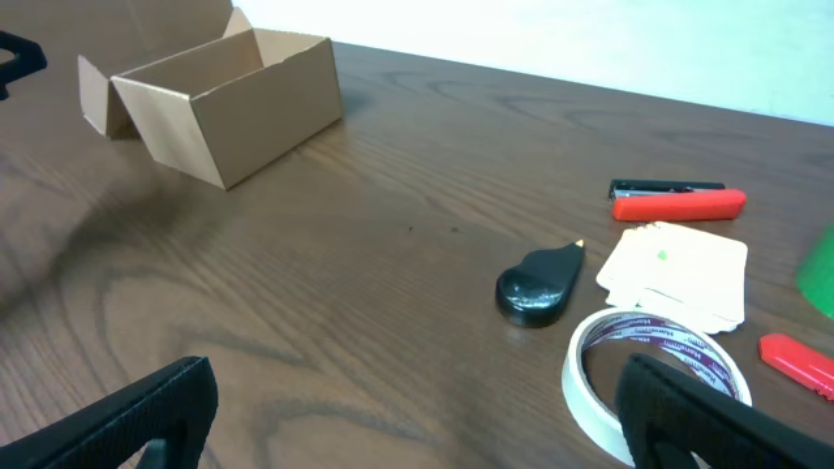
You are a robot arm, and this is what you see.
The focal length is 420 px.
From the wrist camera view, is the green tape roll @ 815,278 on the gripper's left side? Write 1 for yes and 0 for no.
0
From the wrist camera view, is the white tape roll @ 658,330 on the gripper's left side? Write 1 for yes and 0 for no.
0
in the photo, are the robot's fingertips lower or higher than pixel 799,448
In the photo, the robot's fingertips appear higher than pixel 799,448.
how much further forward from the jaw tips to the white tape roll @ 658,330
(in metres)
Close to 0.141 metres.
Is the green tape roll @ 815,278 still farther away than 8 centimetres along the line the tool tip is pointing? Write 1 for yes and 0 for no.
1
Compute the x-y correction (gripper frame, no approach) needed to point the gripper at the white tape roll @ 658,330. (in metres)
It's 0.151 metres right and 0.092 metres down.
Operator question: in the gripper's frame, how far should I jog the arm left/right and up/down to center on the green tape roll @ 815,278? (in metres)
Move 0.272 metres right and 0.075 metres down.
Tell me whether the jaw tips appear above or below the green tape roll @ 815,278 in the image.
In the image, the jaw tips are below the green tape roll @ 815,278.
